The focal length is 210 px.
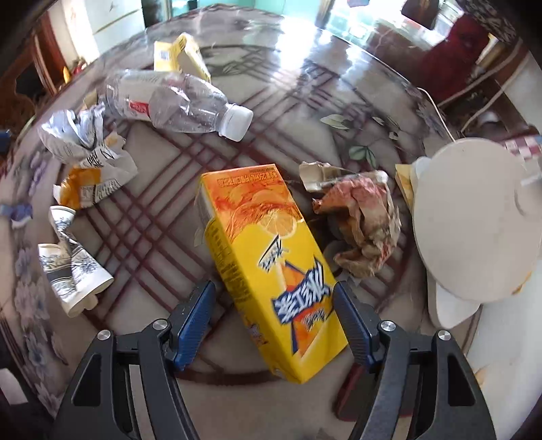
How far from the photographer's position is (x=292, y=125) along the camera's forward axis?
20.0cm

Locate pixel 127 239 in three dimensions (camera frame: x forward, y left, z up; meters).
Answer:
(0.147, 0.122, -0.009)

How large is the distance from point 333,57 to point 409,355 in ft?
1.353

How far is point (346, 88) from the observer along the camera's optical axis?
23.8 centimetres

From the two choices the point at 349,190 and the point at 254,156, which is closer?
the point at 349,190

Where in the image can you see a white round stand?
(474, 220)

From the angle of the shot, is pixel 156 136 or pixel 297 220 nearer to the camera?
pixel 297 220

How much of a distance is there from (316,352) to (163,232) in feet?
0.467

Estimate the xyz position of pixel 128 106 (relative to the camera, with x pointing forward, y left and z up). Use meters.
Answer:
(0.133, 0.130, 0.112)

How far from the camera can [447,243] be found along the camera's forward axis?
0.132 metres

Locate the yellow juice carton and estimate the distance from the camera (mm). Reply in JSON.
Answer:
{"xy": [268, 257], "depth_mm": 112}

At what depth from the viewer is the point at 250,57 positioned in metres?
0.229

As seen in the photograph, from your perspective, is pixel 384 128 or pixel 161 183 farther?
pixel 384 128

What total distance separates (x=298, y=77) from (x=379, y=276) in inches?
10.38

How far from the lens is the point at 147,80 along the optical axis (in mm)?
129

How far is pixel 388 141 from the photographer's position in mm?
220

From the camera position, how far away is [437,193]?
0.468 feet

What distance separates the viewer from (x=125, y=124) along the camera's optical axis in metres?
0.173

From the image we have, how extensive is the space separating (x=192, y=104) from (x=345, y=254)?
18.2 cm

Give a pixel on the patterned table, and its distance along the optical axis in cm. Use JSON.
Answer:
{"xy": [305, 112], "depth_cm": 20.9}
